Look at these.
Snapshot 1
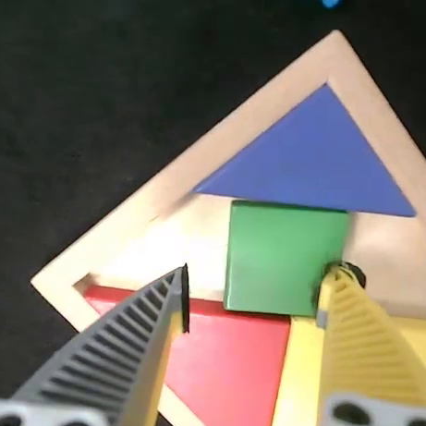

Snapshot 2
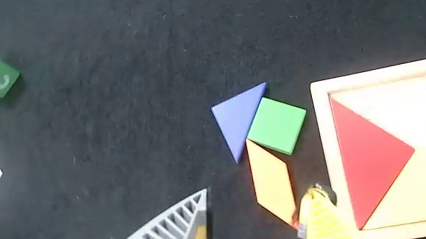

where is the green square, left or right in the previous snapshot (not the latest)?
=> right
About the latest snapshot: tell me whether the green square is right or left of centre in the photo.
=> right
